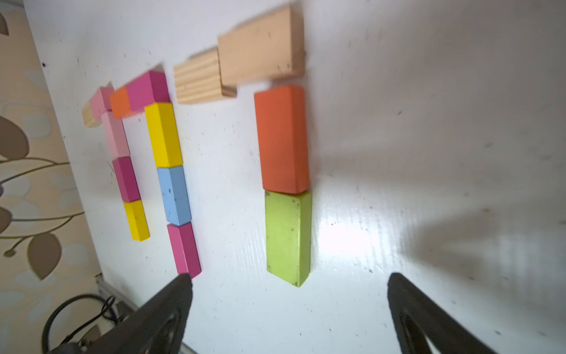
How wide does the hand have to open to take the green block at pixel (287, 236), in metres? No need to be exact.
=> 0.03 metres.
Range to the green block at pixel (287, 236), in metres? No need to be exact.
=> 0.13 metres.
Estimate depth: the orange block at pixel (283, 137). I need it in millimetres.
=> 121 millimetres.
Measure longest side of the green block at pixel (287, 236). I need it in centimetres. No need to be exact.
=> 6 centimetres.
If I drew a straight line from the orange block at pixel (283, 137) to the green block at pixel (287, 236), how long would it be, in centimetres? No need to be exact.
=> 6 centimetres.
